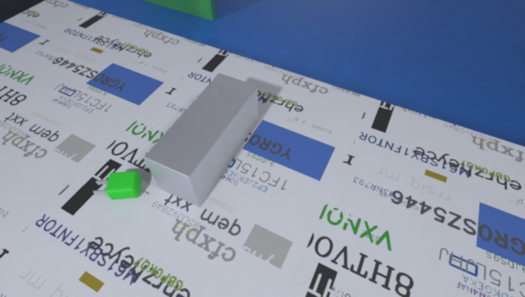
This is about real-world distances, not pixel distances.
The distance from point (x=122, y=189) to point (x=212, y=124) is 11.9 cm.
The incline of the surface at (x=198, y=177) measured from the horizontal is 90°.
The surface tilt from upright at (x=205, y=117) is 90°.
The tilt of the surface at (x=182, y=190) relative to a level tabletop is 90°.
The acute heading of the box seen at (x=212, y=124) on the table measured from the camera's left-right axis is 64°.
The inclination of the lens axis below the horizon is 52°.
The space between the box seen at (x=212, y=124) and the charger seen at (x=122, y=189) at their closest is 2.1 cm.
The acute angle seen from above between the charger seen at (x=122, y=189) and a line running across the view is 6°.
